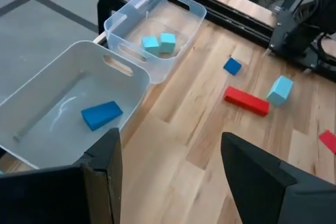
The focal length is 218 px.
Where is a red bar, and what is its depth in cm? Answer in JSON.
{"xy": [246, 98], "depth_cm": 43.5}
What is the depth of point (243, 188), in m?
0.08
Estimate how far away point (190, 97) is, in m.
0.43
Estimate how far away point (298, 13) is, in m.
0.49
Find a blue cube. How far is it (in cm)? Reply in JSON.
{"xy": [233, 66], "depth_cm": 48.1}
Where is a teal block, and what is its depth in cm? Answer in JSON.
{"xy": [280, 89], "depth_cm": 44.6}
